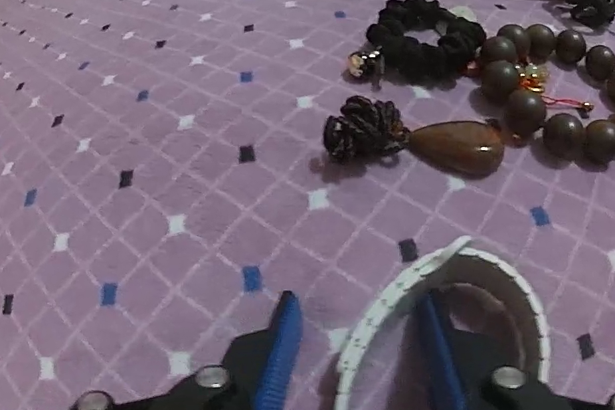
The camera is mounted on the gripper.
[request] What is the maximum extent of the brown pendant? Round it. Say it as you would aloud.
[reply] Four centimetres
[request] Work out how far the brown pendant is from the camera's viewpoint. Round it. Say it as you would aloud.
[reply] Fifteen centimetres
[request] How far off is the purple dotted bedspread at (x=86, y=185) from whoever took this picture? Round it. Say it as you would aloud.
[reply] Fifteen centimetres
